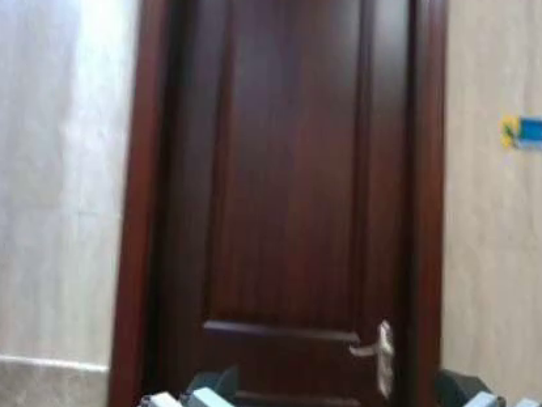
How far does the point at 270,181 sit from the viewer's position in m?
1.221

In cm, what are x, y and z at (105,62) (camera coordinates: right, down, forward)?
(-43.4, -27.9, 119.6)

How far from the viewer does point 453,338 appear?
1.015 metres

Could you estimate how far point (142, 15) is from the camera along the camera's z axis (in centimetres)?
118.2

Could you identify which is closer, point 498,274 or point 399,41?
point 498,274

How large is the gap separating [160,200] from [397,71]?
0.724 m

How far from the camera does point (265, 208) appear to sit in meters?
1.210

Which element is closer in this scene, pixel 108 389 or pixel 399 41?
pixel 108 389

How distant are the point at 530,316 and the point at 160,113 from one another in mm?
1032

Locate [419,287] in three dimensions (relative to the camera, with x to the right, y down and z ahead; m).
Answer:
(0.375, 0.158, 1.034)

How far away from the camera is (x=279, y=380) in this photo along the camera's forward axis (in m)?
1.125

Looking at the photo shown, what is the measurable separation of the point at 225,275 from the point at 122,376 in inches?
12.48

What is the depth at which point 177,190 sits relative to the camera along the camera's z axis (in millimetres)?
1219

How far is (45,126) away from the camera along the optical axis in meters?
1.179

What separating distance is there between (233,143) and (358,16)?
0.467 meters

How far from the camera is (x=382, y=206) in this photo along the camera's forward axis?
1.181m

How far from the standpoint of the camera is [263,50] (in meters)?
1.282

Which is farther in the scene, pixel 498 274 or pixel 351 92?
pixel 351 92

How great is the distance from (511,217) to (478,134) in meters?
0.187

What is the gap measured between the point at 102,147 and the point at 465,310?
3.229 feet

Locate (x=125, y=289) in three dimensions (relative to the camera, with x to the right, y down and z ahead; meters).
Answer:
(-0.353, 0.160, 1.073)
